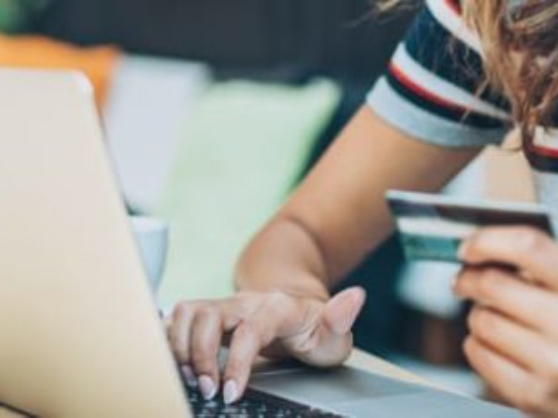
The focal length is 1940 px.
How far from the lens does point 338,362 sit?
3.96 feet

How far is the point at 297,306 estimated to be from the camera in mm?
1180

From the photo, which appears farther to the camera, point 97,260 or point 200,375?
point 200,375

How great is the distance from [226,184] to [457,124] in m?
1.71

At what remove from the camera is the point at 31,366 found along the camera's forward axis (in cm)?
105

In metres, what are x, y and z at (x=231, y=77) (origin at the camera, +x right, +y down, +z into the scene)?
(-0.10, -0.27, 3.97)

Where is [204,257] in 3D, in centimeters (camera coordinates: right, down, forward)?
(-12, 8, 310)

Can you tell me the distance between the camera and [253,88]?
345 centimetres

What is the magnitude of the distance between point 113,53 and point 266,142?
1561 mm

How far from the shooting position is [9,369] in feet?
3.53

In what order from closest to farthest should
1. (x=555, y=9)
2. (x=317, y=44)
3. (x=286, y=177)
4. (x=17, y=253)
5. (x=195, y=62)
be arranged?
(x=17, y=253) → (x=555, y=9) → (x=286, y=177) → (x=317, y=44) → (x=195, y=62)

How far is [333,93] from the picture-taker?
3.26 meters

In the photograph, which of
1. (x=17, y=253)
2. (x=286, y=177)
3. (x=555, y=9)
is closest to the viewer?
(x=17, y=253)

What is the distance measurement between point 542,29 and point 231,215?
183 centimetres

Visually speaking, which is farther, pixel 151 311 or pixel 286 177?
pixel 286 177

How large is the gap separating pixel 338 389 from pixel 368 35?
105 inches

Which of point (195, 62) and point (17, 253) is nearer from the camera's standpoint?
point (17, 253)

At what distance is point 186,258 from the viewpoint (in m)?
3.12

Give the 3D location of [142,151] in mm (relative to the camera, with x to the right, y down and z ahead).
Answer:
(-298, -125, 4249)

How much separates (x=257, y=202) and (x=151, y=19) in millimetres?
2012

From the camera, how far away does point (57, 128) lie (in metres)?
0.88

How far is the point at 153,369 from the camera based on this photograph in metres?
0.91

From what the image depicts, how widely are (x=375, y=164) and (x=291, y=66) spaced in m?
2.39
